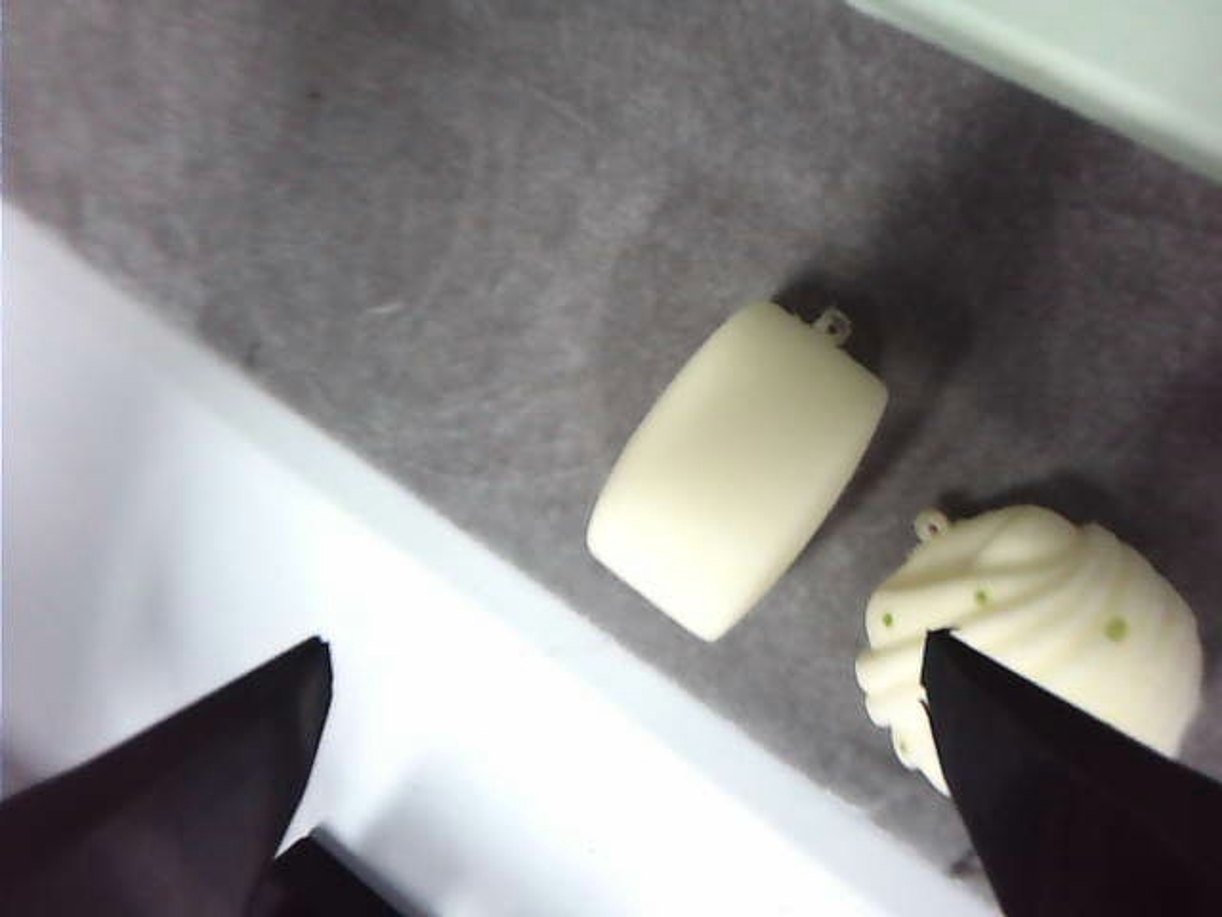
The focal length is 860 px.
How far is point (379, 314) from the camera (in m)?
0.219
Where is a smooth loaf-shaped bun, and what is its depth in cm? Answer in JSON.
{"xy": [745, 453], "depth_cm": 14.9}
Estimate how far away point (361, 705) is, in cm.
26.1
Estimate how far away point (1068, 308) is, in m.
0.155
